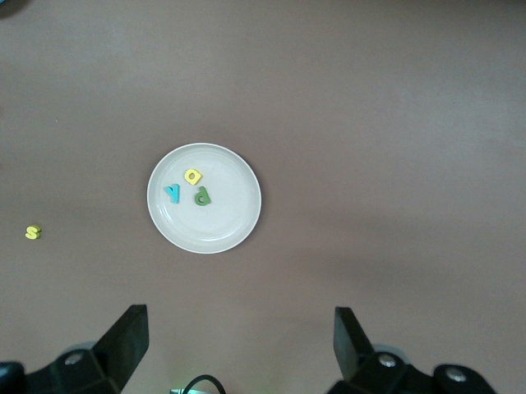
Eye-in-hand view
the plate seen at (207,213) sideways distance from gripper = 9 cm to the left.
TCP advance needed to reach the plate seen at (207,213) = 42 cm.
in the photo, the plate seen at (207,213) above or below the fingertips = Above.
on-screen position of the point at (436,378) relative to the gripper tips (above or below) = Below.
